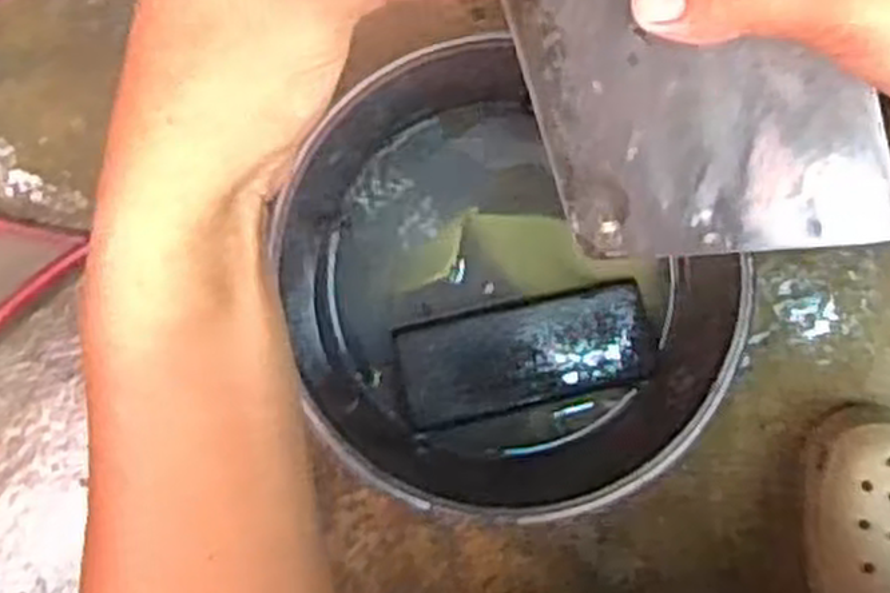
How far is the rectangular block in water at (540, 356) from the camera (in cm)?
58.6
